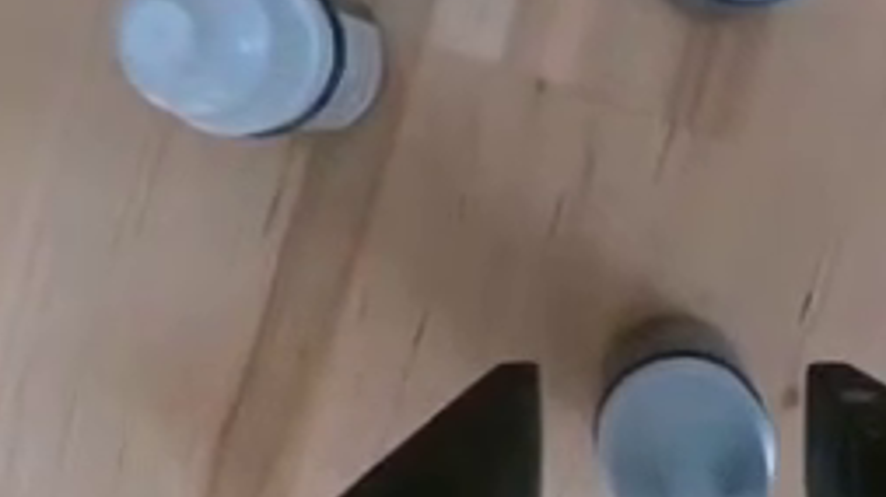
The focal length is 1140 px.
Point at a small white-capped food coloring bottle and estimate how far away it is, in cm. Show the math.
Location: (684, 453)
Edges: (597, 439), (775, 439)
Size in the image = 775 - 597 = 178 px
Physical size ≈ 1.8 cm
Depth = focal length · physical size / size in the image = 1140 · 1.8 / 178 = 11.5 cm
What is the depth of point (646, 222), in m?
0.142
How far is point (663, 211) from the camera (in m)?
0.142
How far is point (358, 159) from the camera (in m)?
0.142
